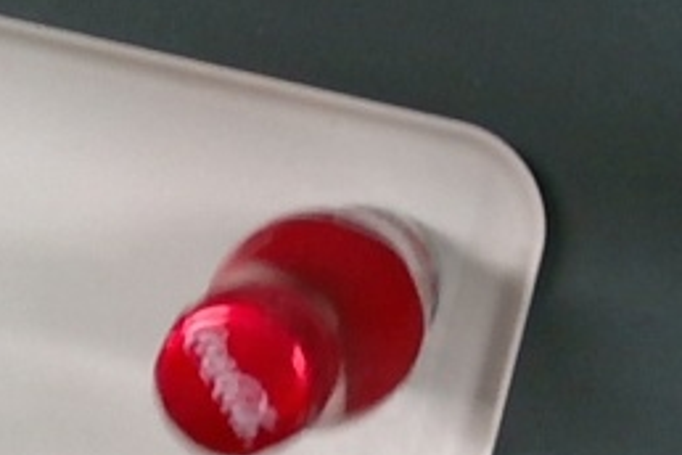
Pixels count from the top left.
Ignore everything else; how wide is the red cap located at <249, 363>? I need it in inches. Just the number.
=> 1.5
How far back from the lens is the bottle located at <307, 329>? I need it in inches. Just the number.
=> 8.1
What distance is the red cap located at <249, 363> from the camera at? I need it in inches. Just the number.
=> 7.8
